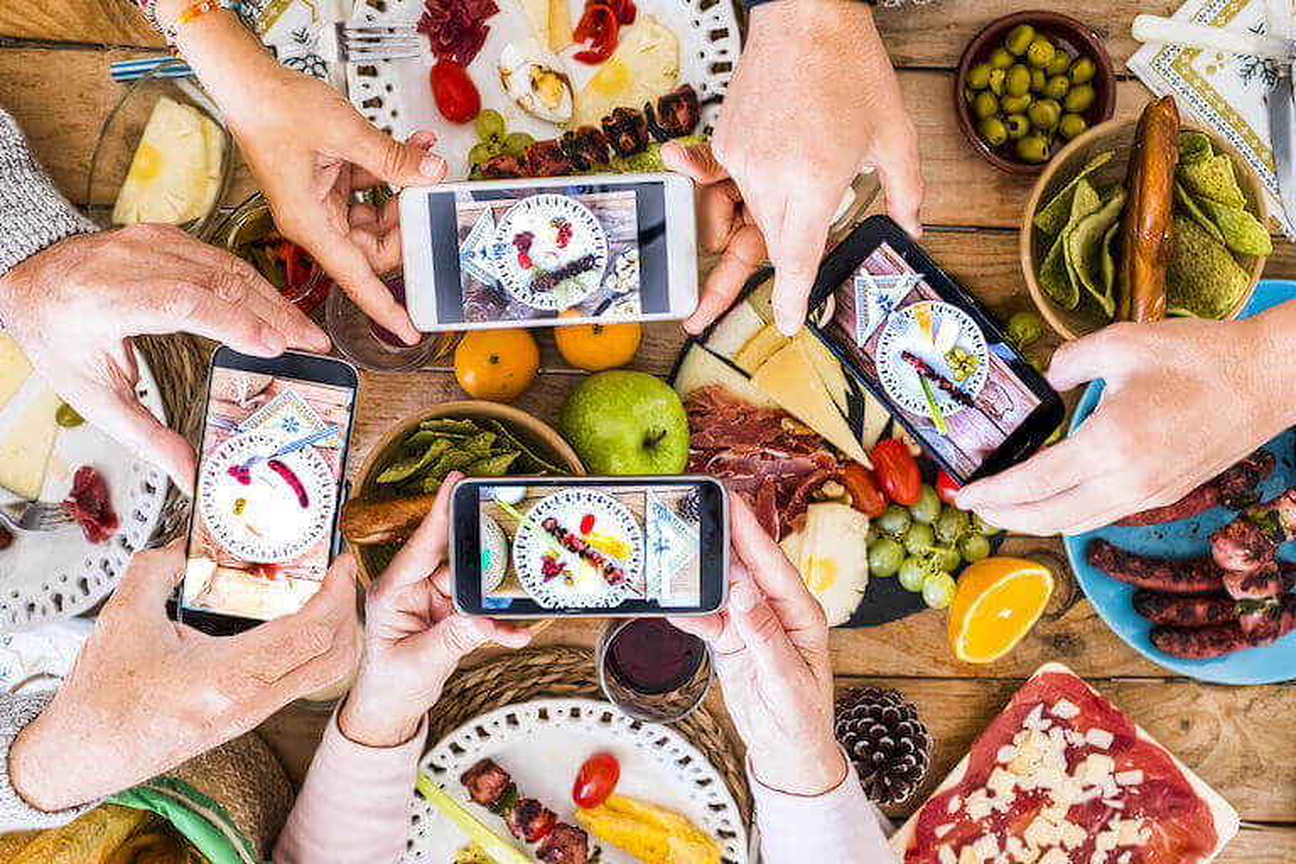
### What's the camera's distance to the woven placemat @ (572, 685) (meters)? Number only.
0.653

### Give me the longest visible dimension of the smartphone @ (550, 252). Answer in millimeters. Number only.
160

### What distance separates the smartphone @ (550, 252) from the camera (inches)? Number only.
22.9

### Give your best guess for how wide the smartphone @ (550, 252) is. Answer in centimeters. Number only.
8.0

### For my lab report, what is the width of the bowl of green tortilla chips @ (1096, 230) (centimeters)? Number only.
14.0

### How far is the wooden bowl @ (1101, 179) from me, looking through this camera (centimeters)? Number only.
61.9

